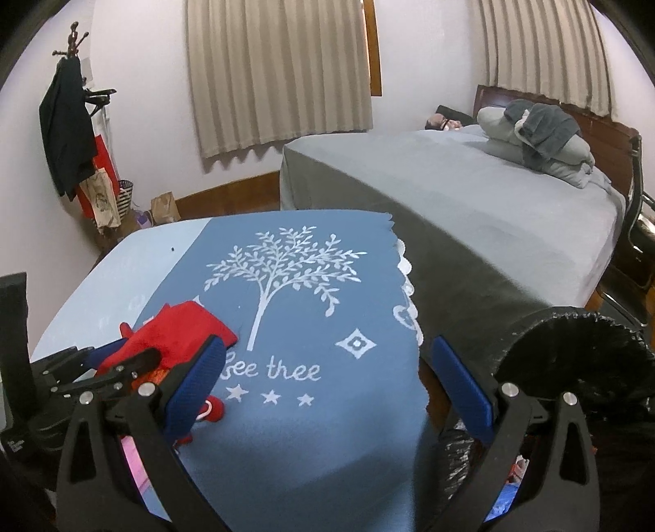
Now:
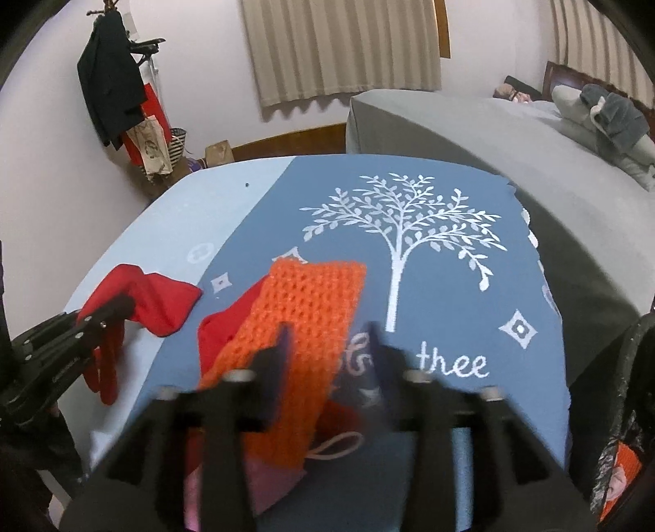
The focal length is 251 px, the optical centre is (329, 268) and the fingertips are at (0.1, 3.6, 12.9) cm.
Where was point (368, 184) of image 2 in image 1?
[259, 240]
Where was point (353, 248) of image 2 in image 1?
[236, 293]
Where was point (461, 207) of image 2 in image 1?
[331, 250]
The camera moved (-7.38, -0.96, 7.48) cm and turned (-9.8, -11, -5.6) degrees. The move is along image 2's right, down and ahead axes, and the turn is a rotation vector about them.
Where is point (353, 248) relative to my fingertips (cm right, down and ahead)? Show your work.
Same point in image 1: (236, 293)
Lens distortion: too large to triangulate
Depth by eye: about 21.2 cm
Right of the camera = (x - centre x) * depth / focal length = (353 - 329) * 21.2 / 251 = 2.0 cm
Down from the camera = (y - centre y) * depth / focal length = (248 - 268) * 21.2 / 251 = -1.7 cm
From the fingertips = (right, down, depth) - fingertips = (2.0, -1.7, 21.2) - (0.1, 3.6, 12.9) = (1.9, -5.3, 8.3) cm
Would the fingertips close on that exact spot? no
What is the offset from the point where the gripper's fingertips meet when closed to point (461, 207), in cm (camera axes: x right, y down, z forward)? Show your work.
Same point in image 1: (331, 250)
Lens distortion: too large to triangulate
Depth by eye: about 23.9 cm
Right of the camera: about 14.2 cm
Down from the camera: about -6.5 cm
From the fingertips = (right, down, depth) - fingertips = (14.2, -6.5, 23.9) - (0.1, 3.6, 12.9) = (14.1, -10.1, 11.0) cm
Would the fingertips close on that exact spot? no
